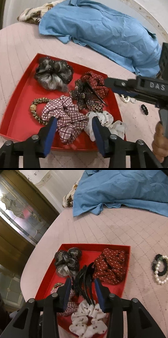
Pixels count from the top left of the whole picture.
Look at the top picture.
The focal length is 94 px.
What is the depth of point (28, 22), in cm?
46.5
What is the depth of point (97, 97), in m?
0.208
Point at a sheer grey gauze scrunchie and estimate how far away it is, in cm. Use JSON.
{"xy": [52, 74], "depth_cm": 20.6}
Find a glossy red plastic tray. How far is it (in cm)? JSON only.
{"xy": [17, 108], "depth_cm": 15.8}
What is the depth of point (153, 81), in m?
0.081
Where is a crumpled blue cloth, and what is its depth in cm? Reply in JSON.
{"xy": [98, 30], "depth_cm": 44.5}
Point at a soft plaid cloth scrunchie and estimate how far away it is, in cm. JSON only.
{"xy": [66, 119], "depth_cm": 14.5}
